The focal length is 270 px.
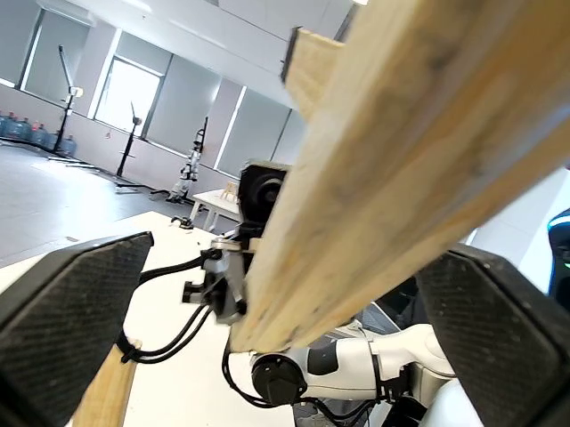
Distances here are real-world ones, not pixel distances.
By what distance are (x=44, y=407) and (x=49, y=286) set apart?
28 millimetres

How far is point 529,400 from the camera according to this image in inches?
2.60

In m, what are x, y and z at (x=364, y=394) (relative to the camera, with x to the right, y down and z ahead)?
(0.100, 0.209, 0.338)

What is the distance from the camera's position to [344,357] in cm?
35.3

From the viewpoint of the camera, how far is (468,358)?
79 mm

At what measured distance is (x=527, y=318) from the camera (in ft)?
0.221

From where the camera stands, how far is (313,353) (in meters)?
0.358

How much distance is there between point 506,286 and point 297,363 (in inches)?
12.52

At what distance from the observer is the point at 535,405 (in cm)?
6.5

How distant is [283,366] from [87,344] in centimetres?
30.9

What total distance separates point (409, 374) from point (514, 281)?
32.8cm

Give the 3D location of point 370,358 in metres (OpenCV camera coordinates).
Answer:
(0.113, 0.170, 0.352)

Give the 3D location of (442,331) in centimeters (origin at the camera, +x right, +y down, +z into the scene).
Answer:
(5.0, 3.3, 8.5)

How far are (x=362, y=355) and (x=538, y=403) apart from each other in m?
0.317

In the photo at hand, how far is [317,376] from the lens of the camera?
34.5 cm

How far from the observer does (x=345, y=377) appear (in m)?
0.343

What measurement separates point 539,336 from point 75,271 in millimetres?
113

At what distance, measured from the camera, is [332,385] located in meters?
0.343
